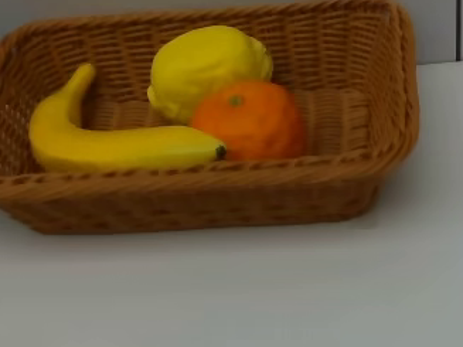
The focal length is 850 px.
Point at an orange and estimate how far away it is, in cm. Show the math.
Location: (252, 119)
Edges: (190, 125), (302, 117)
Apparent size = sqrt((302 - 190)^2 + (125 - 117)^2) = 112 px
Actual size: about 7.1 cm
Distance = focal length * actual size / apparent size = 850 * 7.1 / 112 = 53.9 cm
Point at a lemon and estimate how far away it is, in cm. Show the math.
Location: (210, 72)
Edges: (148, 97), (257, 40)
Apparent size = sqrt((257 - 148)^2 + (97 - 40)^2) = 123 px
Actual size: about 8.5 cm
Distance = focal length * actual size / apparent size = 850 * 8.5 / 123 = 58.7 cm
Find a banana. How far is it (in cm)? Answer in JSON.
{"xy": [115, 143], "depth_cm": 54.1}
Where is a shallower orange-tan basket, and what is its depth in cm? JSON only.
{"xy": [368, 115], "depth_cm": 61.2}
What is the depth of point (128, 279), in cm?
54.8
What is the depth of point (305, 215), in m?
0.553
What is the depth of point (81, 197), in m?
0.509
